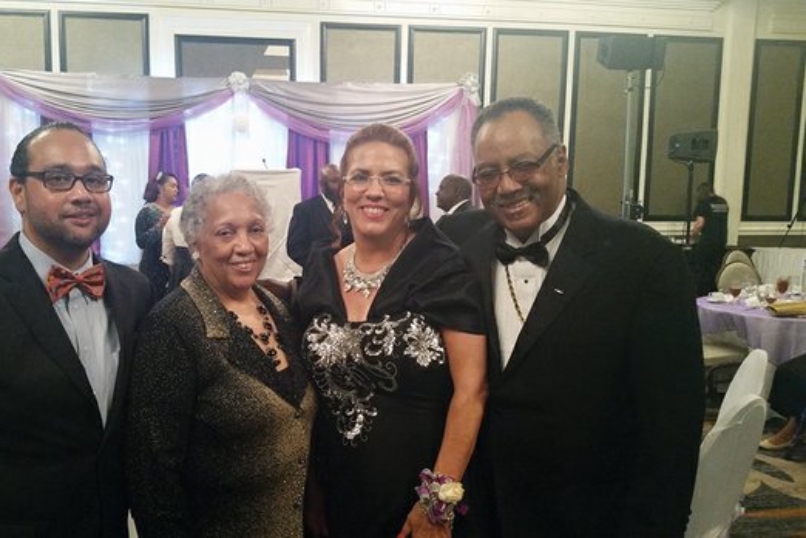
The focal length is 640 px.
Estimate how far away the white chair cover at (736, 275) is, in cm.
526.6
